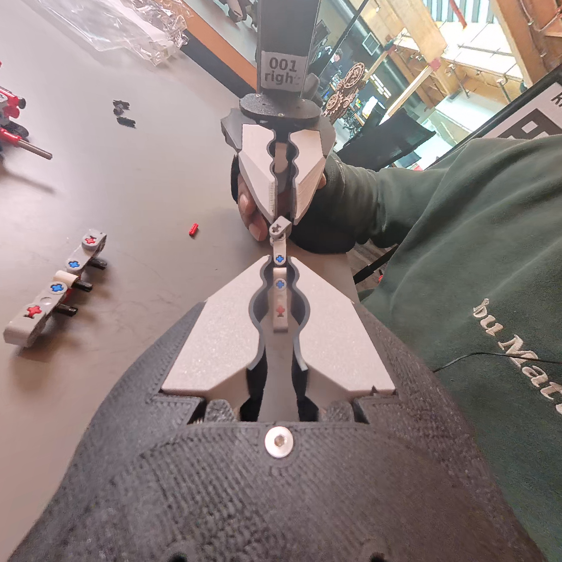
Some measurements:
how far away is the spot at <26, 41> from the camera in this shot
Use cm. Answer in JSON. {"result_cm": 22.4}
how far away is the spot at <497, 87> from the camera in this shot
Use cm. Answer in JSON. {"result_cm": 444.4}
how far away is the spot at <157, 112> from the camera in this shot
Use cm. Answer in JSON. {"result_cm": 29.4}
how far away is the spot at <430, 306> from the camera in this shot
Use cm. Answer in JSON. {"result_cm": 26.2}
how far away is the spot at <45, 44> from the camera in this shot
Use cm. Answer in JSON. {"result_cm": 23.8}
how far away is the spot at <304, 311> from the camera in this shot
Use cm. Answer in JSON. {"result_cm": 9.5}
